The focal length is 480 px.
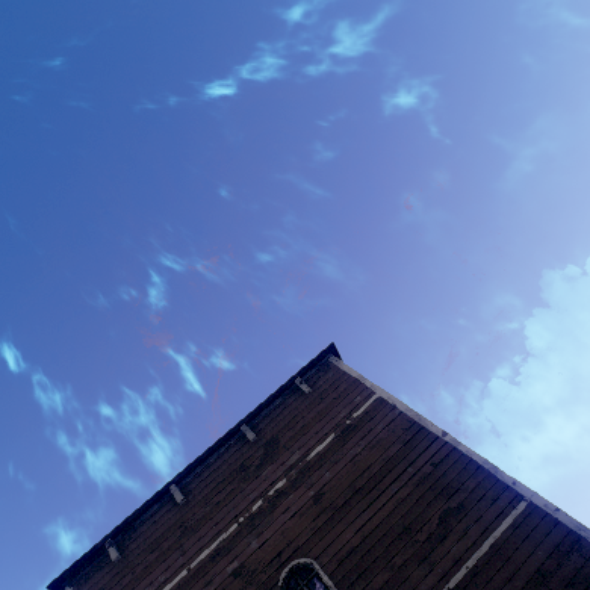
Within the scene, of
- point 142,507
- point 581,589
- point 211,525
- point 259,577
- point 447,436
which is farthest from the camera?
point 142,507

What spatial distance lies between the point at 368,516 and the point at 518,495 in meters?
2.77

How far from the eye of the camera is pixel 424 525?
8.15 metres

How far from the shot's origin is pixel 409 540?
804 centimetres

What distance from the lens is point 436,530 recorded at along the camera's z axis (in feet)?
26.2

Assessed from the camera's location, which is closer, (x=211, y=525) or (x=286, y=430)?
(x=211, y=525)

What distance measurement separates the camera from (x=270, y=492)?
10.0 meters

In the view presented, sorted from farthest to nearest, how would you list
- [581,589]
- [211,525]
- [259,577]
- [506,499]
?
[211,525] → [259,577] → [506,499] → [581,589]

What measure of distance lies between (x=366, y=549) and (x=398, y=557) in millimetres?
612

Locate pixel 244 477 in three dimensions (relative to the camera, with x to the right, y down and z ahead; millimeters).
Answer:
(-1145, 4235, 10645)

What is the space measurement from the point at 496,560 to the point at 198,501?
6.49 meters

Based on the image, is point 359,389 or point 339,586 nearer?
point 339,586

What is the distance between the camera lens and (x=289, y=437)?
10993 millimetres

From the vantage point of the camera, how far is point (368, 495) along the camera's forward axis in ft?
29.7

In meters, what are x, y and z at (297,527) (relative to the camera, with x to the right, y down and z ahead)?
(0.04, 4.71, 9.14)

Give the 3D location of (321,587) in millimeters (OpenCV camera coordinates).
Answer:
(703, 7985, 12091)

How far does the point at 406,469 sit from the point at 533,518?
97.6 inches

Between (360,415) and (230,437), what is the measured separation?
131 inches

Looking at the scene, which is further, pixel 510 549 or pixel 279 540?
pixel 279 540

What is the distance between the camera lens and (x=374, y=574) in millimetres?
7832

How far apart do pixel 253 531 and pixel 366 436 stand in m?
3.09

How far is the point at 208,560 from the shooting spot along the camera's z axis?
9.39 meters

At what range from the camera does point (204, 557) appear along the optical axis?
9.47 meters
